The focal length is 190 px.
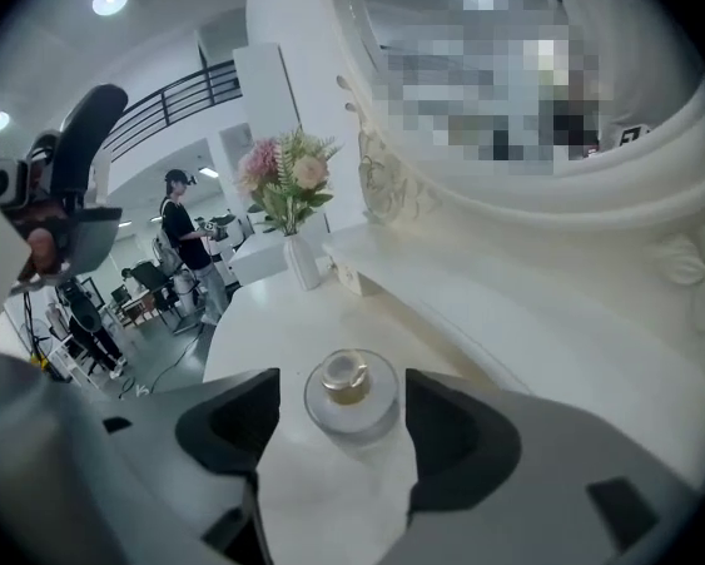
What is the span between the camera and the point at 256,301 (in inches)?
16.92

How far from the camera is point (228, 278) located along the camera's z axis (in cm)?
210.7

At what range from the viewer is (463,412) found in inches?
1.96

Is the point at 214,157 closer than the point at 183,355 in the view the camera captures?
No

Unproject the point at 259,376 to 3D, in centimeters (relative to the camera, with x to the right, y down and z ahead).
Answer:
(-4.1, 4.2, 7.4)

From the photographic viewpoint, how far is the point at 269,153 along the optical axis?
9.18 inches

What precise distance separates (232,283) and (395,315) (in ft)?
8.06

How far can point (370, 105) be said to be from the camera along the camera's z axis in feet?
0.77

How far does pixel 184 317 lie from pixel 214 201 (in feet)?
8.63

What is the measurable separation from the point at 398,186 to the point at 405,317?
0.21 meters

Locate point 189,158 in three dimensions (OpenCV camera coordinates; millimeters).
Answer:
(-2733, -2119, 2203)

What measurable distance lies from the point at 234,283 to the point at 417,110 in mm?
2537

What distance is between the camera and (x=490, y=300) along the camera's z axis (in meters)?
0.14

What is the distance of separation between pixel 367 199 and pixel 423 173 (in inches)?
7.22

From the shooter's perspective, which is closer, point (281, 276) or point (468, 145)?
point (468, 145)

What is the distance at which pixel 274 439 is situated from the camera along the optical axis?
15.4 centimetres

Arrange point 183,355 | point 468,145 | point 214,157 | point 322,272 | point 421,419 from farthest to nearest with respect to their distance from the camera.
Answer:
point 214,157
point 183,355
point 322,272
point 468,145
point 421,419

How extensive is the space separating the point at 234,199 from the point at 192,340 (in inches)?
80.88

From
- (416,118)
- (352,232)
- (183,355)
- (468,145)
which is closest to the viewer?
(468,145)

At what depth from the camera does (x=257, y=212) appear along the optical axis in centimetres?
201.5

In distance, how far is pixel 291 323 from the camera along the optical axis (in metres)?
0.32

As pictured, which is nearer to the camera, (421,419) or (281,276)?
(421,419)

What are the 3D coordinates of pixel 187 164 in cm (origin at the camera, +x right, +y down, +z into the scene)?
(-294.2, -213.1, 235.2)
